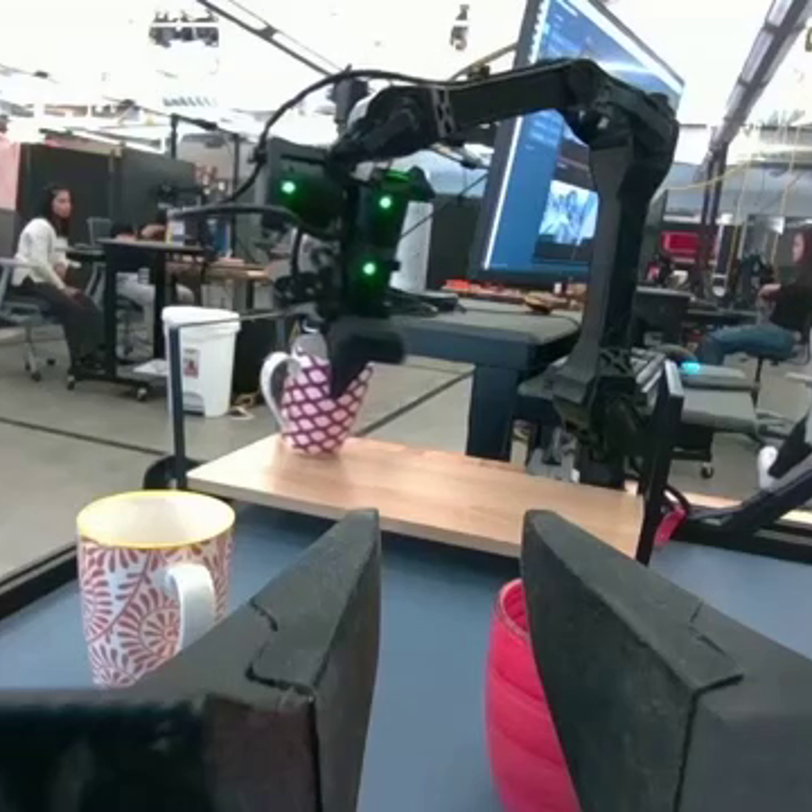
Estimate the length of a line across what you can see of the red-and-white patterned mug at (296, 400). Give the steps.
Actual size ≈ 10.0 cm
Edges: (263, 393), (358, 414)
Apparent size = √((358 − 263)² + (414 − 393)²) = 97 px
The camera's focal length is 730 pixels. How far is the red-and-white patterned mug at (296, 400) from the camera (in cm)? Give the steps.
Distance = focal length × actual size / apparent size = 730 × 10.0 / 97 = 75.3 cm
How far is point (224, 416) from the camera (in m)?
3.781
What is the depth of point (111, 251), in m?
4.186
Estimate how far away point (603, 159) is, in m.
0.701
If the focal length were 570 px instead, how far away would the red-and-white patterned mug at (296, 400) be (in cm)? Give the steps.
Distance = focal length × actual size / apparent size = 570 × 10.0 / 97 = 58.8 cm
